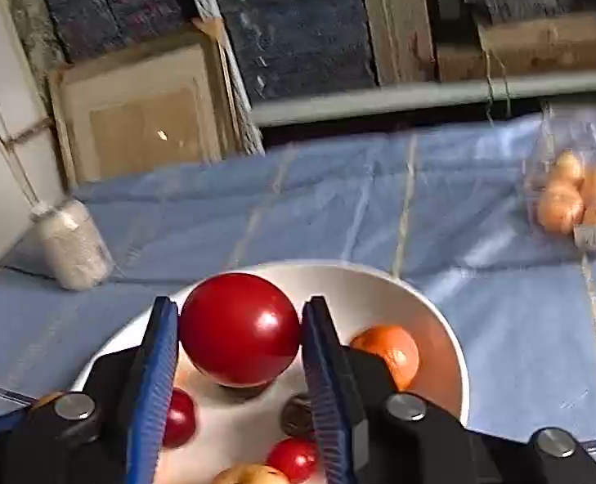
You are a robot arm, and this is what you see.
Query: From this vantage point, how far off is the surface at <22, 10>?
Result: 1.37 metres
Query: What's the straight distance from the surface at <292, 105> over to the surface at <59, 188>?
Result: 0.87 metres
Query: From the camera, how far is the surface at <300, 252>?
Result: 0.46 metres
